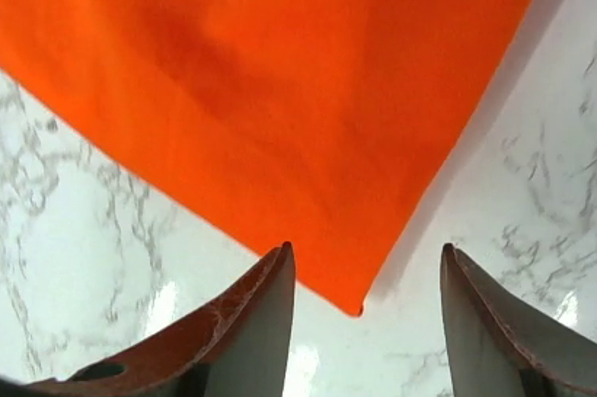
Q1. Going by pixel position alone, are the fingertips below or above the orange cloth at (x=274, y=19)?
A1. Below

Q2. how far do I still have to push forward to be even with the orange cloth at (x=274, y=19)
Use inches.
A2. Approximately 3 inches

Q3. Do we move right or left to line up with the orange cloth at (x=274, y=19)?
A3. Left

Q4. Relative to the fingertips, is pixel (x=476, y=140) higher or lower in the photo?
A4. Higher

